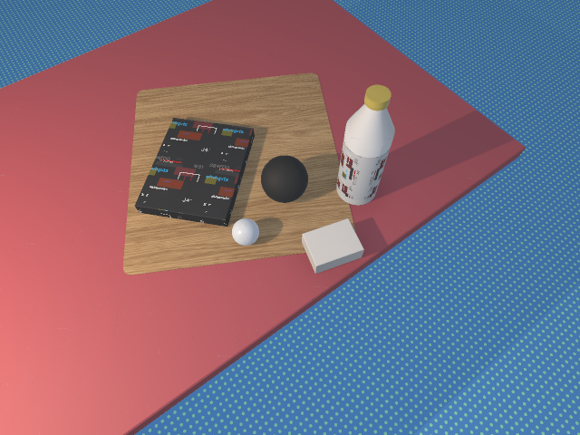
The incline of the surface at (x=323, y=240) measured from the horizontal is 0 degrees.
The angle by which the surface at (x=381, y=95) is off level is 0 degrees.
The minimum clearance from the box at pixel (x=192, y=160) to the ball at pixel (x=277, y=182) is 40mm.
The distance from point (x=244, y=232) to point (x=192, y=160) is 169mm.
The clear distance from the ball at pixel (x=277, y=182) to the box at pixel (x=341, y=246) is 58mm.
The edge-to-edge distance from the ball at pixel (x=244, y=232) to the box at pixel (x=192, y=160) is 16mm.
